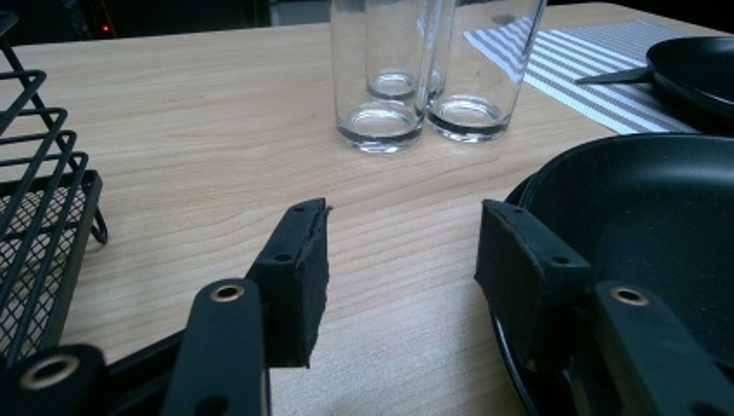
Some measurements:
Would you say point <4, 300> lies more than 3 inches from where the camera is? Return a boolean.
true
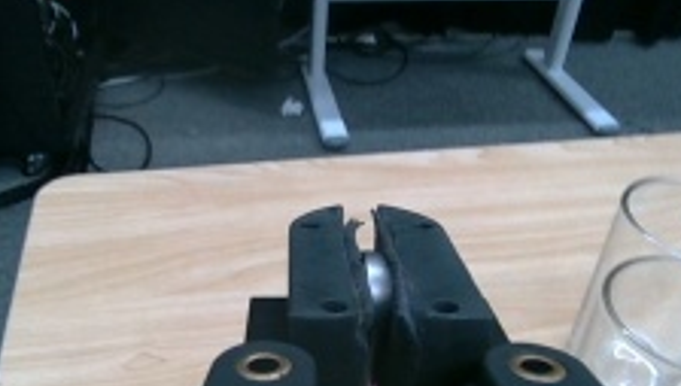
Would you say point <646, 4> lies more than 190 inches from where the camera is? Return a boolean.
false
